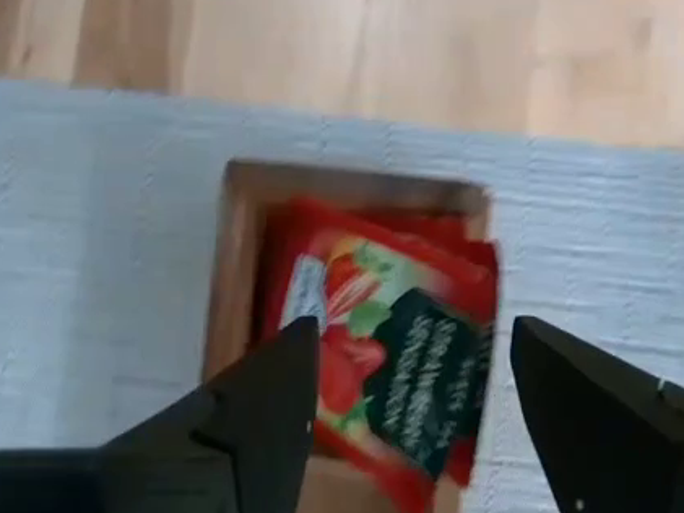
point (241, 353) distance to camera: 0.161 metres.
point (171, 411) or point (580, 319) in front: Point (171, 411).
point (241, 353) ↔ point (171, 411) distance: 0.093 metres.
point (642, 468) or point (303, 254) nearer camera: Point (642, 468).
